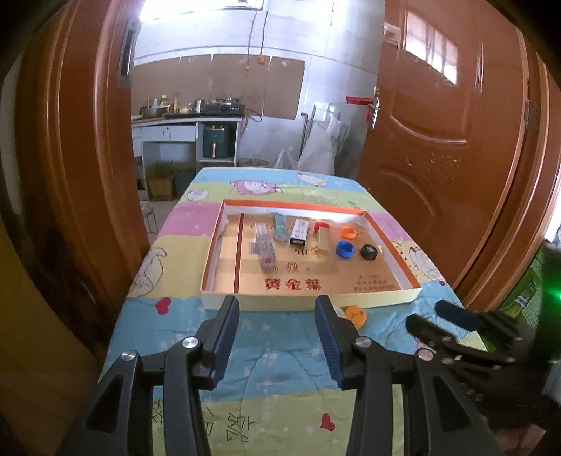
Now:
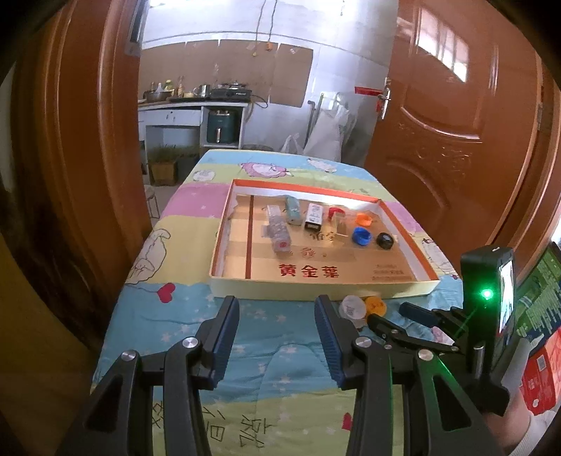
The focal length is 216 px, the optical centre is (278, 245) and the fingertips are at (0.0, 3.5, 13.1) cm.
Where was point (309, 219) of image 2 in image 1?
[294, 235]
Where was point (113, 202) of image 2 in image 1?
[113, 224]
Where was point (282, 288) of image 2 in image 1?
[267, 300]
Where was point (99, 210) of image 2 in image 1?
[101, 233]
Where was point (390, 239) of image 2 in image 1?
[374, 250]
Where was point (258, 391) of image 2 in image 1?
[244, 392]
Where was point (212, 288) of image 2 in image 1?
[203, 301]
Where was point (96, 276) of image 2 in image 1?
[101, 291]
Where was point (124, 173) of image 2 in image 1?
[122, 196]
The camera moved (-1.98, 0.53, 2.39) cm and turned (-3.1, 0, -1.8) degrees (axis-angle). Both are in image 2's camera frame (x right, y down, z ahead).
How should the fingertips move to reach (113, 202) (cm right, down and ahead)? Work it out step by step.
Same point in image 1: (113, 224)
Lens distortion: too large to triangulate
Estimated depth: about 18.2 cm
Right of the camera: about -18.1 cm
Down from the camera: about -4.7 cm
From the fingertips = (right, down, depth) - fingertips = (-18.1, -4.7, 18.2) - (0.0, 3.5, 13.1) = (-18.1, -8.2, 5.1) cm
Between the fingers? no
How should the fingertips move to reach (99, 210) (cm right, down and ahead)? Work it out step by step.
Same point in image 1: (101, 233)
Lens distortion: too large to triangulate
Estimated depth: about 15.9 cm
Right of the camera: about -18.1 cm
Down from the camera: about -3.5 cm
From the fingertips = (right, down, depth) - fingertips = (-18.1, -3.5, 15.9) - (0.0, 3.5, 13.1) = (-18.1, -7.0, 2.8) cm
Between the fingers? no
